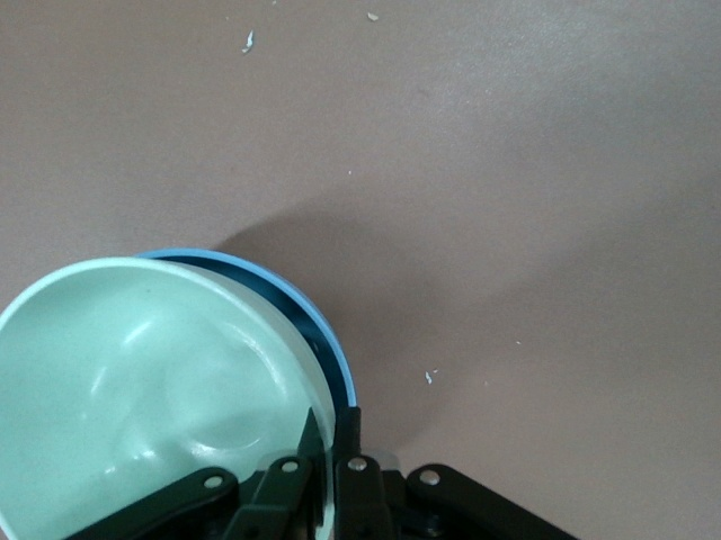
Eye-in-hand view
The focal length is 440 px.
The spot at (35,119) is 0.0 inches above the table.
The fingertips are 2.2 inches off the table.
